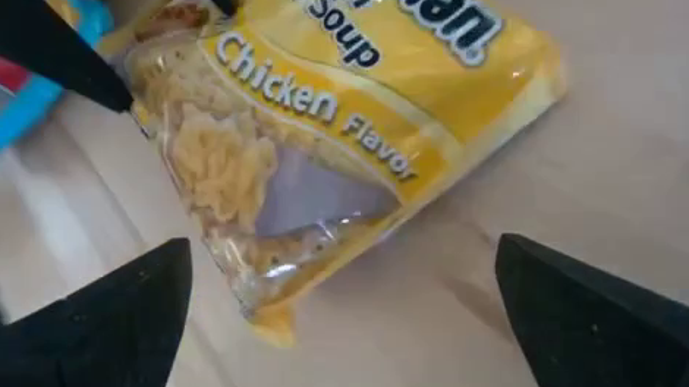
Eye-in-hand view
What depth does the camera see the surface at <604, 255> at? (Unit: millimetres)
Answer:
129
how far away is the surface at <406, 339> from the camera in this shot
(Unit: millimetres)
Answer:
147
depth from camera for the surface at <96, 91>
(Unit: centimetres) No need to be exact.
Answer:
16
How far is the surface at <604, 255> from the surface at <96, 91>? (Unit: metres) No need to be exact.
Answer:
0.17
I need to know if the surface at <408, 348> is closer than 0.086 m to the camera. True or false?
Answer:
false
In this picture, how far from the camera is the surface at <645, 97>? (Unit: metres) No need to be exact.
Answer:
0.13
